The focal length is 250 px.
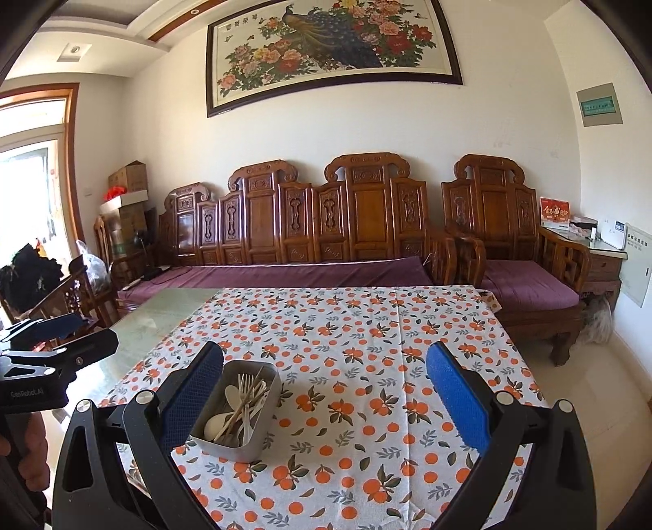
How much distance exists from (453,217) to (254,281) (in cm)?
122.4

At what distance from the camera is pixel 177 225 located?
1.813 meters

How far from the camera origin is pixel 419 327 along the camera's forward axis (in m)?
0.629

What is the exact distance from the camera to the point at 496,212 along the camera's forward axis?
1256 mm

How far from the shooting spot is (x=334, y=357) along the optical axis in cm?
56.0

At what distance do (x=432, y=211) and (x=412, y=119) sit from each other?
2.001ft

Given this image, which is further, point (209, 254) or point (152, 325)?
point (209, 254)

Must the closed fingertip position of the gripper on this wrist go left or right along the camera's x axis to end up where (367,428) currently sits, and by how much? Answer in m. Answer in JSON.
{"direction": "right", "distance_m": 0.073}

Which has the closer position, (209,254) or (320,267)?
(320,267)

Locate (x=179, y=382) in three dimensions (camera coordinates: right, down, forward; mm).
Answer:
(-55, 41, 78)

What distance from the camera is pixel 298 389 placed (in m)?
0.473

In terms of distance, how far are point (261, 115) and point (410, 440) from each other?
1.864 m

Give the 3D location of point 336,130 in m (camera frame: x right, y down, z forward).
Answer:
(0.077, -0.915, 1.404)

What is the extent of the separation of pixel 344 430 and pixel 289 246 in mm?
1336

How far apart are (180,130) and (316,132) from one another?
120.0cm

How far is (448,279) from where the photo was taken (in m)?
0.899

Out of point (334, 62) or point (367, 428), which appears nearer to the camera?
point (367, 428)

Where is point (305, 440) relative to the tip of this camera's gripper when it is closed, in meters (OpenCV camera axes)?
(-0.033, 0.240, 0.227)

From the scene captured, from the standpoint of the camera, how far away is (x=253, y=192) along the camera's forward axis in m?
1.603

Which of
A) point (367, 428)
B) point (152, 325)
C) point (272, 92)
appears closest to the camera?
point (367, 428)

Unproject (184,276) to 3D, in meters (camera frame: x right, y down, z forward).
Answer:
(-0.976, 0.009, 1.562)

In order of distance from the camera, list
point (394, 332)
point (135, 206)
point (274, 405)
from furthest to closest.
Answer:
point (135, 206) > point (394, 332) > point (274, 405)

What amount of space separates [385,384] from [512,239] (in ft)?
4.556

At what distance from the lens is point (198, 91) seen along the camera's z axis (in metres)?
1.435

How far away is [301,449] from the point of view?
337 millimetres

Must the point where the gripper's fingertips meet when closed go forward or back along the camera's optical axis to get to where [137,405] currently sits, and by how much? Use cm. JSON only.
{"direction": "back", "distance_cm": 7.1}

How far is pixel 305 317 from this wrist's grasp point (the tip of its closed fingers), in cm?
62.4
